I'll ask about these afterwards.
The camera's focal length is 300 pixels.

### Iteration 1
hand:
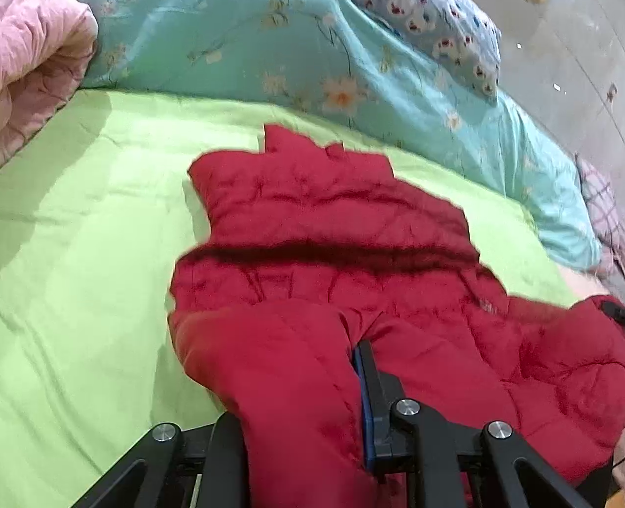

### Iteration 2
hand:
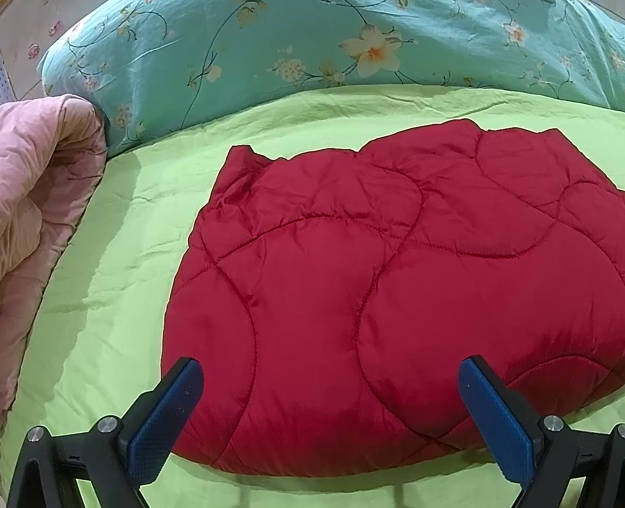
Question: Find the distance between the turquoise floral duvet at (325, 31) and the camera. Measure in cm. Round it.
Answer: 42

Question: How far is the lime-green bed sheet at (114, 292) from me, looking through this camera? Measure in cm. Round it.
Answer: 34

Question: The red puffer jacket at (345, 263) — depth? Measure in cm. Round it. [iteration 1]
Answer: 36

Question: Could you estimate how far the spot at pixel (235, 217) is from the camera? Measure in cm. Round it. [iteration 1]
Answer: 32

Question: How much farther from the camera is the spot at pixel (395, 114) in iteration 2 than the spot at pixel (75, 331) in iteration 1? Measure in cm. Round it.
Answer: 29

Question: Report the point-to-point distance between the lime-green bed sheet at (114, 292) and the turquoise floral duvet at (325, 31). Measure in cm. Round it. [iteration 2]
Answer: 52

